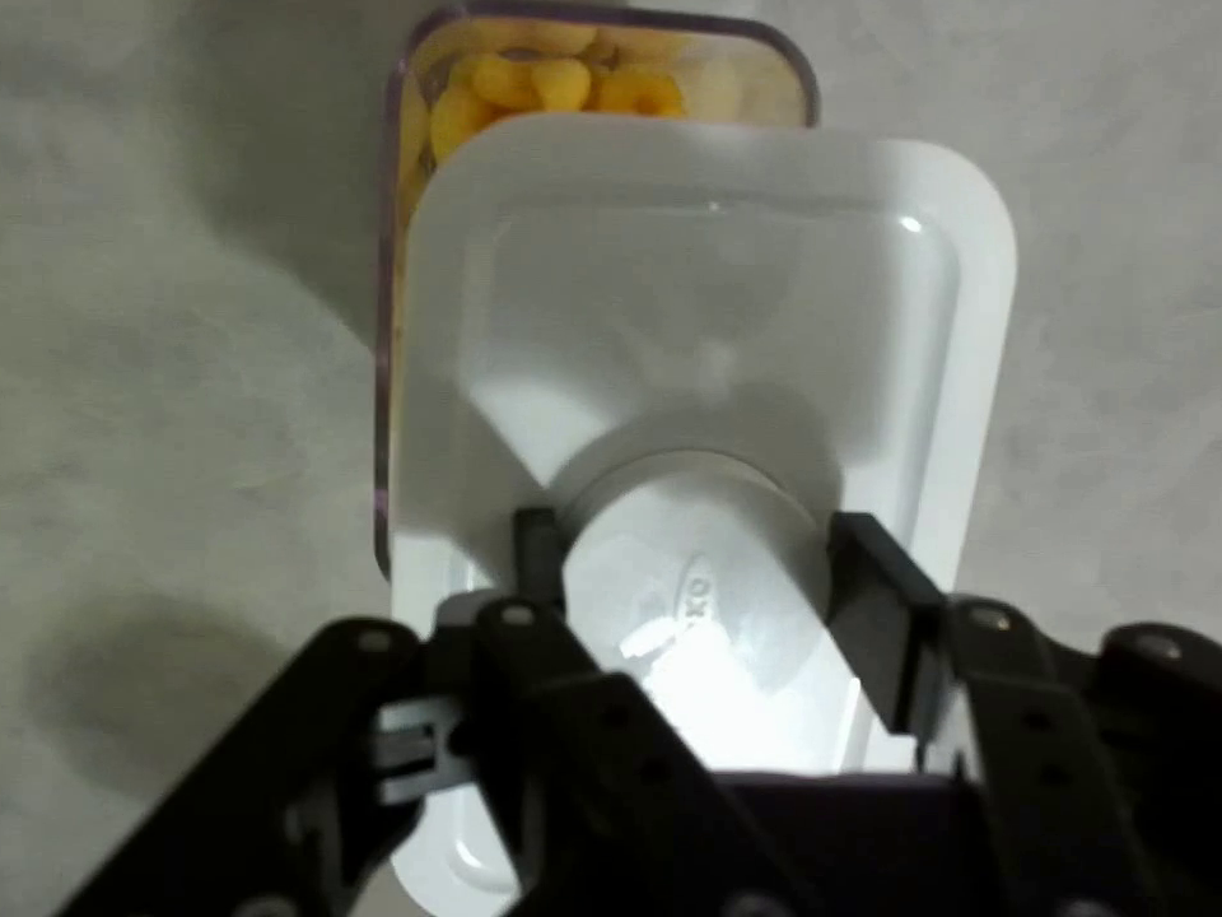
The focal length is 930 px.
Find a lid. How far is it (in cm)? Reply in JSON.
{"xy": [709, 297], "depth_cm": 16.4}
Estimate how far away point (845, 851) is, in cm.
8.7
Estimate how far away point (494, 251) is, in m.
0.158
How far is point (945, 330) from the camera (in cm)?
17.2
